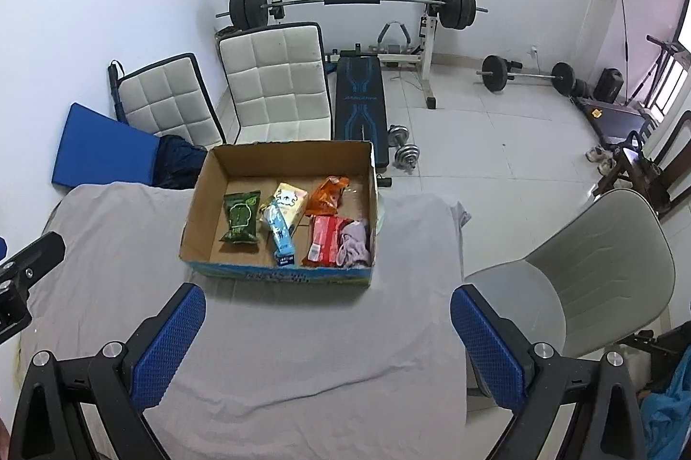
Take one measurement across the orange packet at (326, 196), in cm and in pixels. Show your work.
True size ~ 8.2 cm
Edges: (319, 215), (335, 176)
Apparent size = sqrt((335 - 319)**2 + (215 - 176)**2) = 42 px
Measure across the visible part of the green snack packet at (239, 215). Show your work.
True size ~ 6.3 cm
Edges: (225, 215), (256, 217)
Apparent size = sqrt((256 - 225)**2 + (217 - 215)**2) = 31 px
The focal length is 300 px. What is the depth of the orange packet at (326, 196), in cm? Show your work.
Distance from the camera = focal length * true size / apparent size = 300 * 8.2 / 42 = 58.6 cm
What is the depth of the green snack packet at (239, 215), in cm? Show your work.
Distance from the camera = focal length * true size / apparent size = 300 * 6.3 / 31 = 61.0 cm
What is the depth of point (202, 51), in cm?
164.5
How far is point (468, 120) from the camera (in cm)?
176.4
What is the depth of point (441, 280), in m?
0.512
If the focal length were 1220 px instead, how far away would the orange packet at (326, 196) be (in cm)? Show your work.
Distance from the camera = focal length * true size / apparent size = 1220 * 8.2 / 42 = 238.2 cm
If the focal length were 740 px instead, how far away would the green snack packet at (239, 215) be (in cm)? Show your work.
Distance from the camera = focal length * true size / apparent size = 740 * 6.3 / 31 = 150.4 cm
